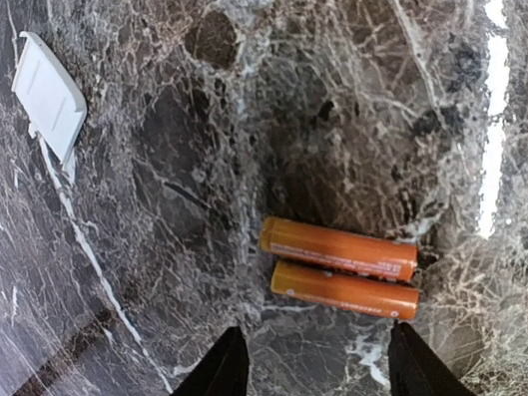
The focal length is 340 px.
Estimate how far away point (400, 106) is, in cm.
8.3
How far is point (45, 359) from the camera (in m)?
0.19
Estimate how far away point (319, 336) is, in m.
0.11
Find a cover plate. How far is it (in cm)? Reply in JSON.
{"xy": [48, 97], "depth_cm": 10.6}
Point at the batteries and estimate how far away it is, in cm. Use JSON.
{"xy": [338, 248], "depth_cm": 8.8}
